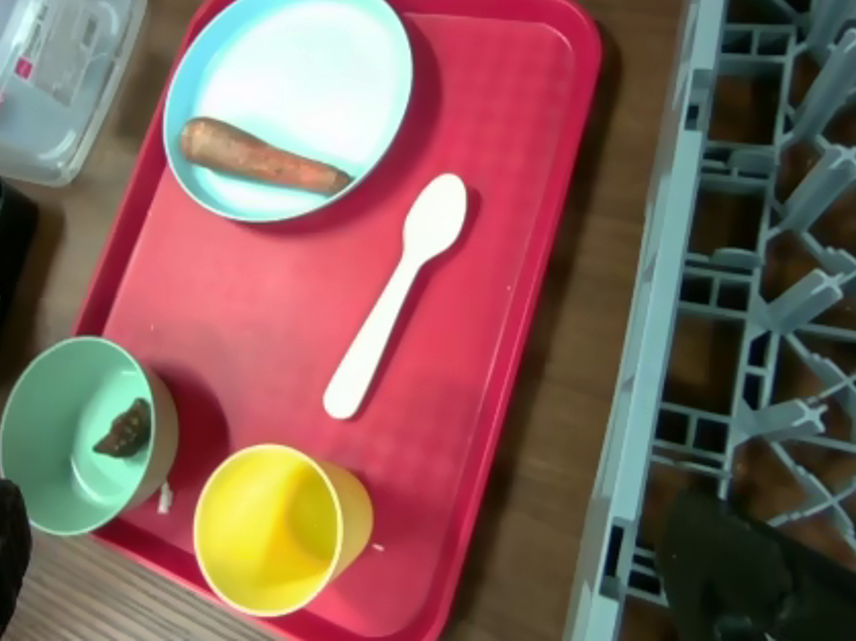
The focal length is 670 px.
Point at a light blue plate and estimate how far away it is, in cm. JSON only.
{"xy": [297, 66], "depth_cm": 47.2}
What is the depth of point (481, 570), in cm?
35.0
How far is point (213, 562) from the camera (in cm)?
31.4
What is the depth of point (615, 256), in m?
0.369
